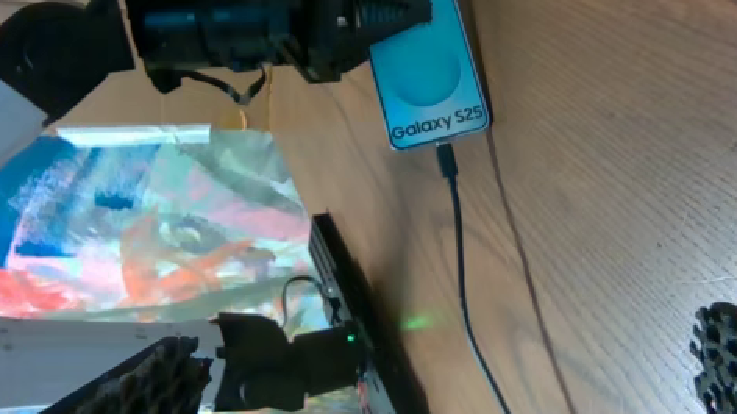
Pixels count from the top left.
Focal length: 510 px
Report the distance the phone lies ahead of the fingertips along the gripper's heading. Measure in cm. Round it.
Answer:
27 centimeters.
